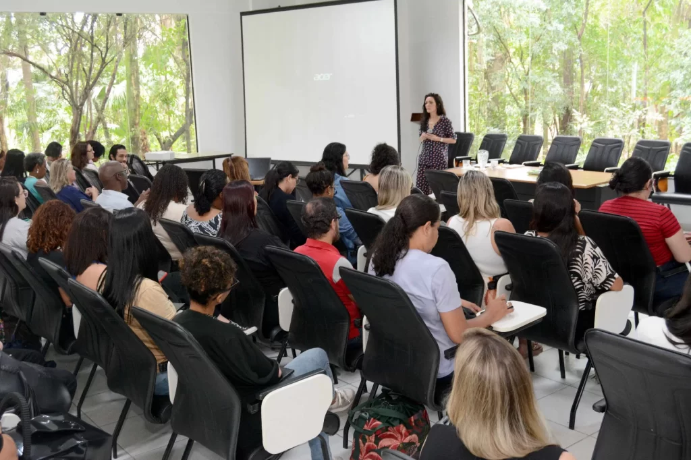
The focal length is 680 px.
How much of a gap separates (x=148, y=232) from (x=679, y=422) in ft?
7.60

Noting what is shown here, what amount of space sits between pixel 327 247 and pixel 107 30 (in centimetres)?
926

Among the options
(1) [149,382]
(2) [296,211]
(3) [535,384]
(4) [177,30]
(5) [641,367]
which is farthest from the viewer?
(4) [177,30]

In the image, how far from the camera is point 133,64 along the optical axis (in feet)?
38.1

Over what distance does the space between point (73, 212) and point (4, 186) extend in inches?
30.9

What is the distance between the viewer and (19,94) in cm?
1088

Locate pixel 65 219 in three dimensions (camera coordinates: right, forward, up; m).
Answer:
(-1.65, 4.05, 0.06)

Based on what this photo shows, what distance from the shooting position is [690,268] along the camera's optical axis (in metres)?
4.15

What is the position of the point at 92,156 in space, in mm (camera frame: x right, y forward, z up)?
(-3160, 8562, 916)

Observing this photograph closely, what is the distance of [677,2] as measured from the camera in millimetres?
8031

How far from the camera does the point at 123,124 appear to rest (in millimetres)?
11727

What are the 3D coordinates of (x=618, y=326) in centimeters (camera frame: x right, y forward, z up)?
(139, 348, -49)

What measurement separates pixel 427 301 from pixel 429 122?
5900 mm

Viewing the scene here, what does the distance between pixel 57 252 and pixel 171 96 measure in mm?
8503

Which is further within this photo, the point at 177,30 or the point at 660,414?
the point at 177,30

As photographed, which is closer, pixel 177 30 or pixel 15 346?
pixel 15 346

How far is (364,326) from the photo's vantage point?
10.7 feet

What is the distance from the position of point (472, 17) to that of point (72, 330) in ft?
26.0

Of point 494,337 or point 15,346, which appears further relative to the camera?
point 15,346

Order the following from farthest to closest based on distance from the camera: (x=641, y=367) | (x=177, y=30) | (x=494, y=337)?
(x=177, y=30) > (x=641, y=367) > (x=494, y=337)

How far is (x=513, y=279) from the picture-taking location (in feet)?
12.1

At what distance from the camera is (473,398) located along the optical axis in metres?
1.62

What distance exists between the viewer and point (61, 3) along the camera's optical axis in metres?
10.7
